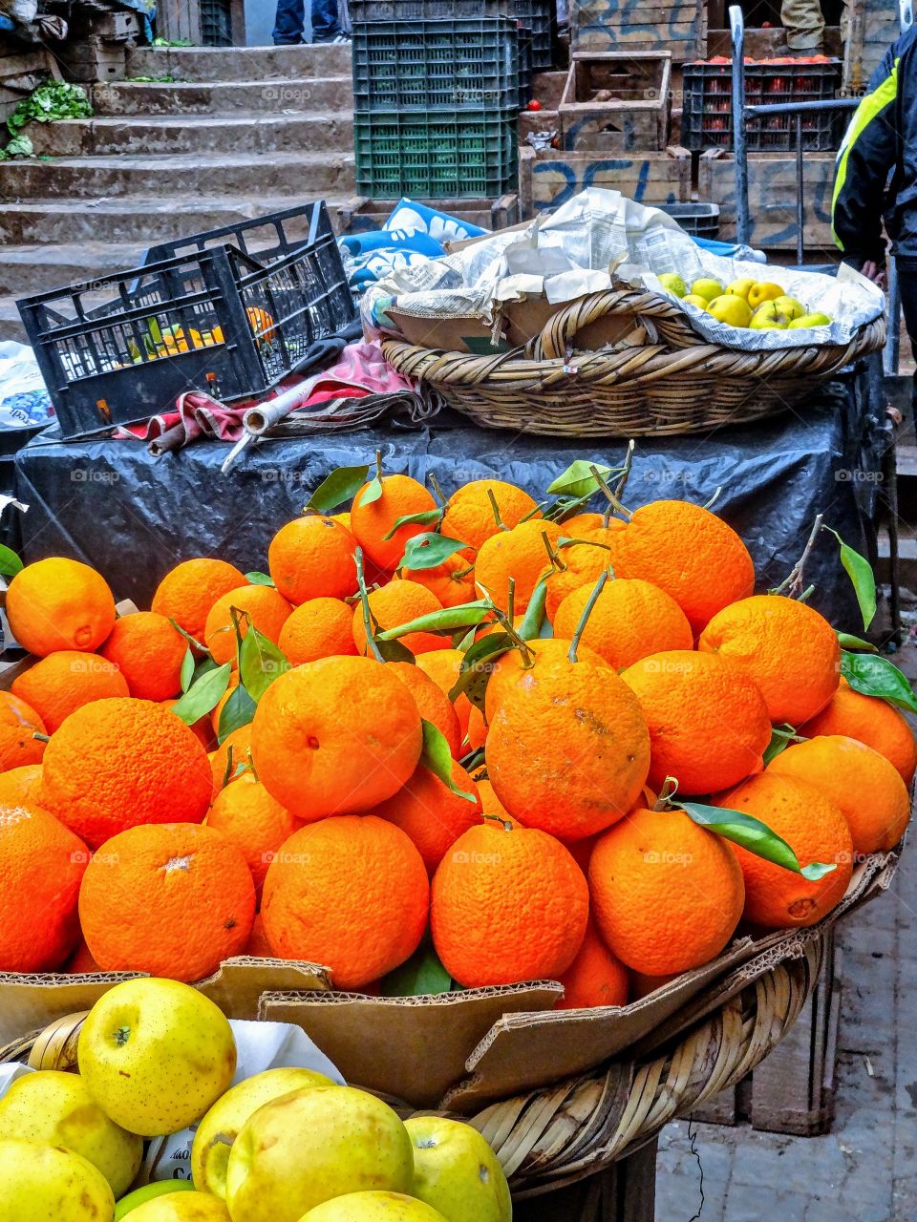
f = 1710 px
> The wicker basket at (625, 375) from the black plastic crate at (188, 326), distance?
That's roughly 64.2cm.
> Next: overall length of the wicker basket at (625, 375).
It comes to about 58.5cm.
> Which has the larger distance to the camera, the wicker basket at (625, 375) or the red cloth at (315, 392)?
The red cloth.
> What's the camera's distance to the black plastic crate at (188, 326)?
Around 232.4cm.
